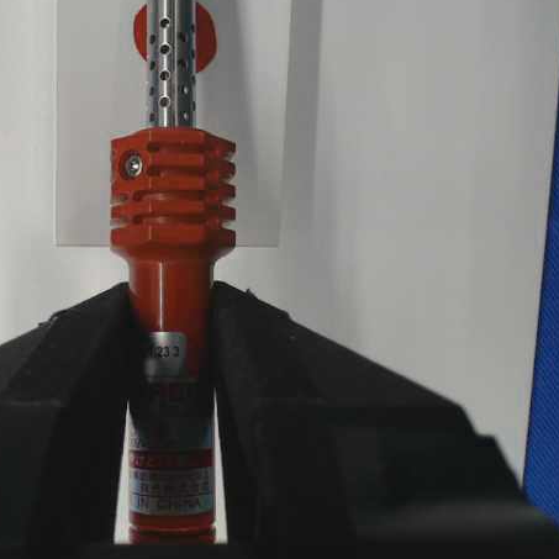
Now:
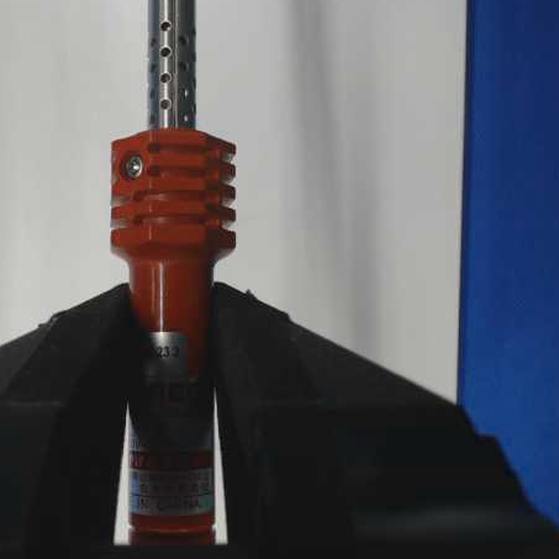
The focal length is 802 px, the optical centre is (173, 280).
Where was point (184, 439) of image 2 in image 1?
moved
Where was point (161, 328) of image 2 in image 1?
moved
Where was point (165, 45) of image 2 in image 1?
moved
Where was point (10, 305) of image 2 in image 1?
out of view
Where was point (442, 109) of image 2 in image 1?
[508, 395]
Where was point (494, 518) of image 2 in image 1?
on the gripper
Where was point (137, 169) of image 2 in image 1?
moved
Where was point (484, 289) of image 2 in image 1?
out of view
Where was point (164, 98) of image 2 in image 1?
moved
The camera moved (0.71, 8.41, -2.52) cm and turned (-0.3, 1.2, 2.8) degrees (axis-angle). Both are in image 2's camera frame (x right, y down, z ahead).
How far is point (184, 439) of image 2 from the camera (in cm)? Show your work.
Match in image 1: it moved, so can't triangulate
Estimated depth: about 14.5 cm
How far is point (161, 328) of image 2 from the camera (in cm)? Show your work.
Match in image 1: it moved, so can't triangulate
Estimated depth: about 14.8 cm
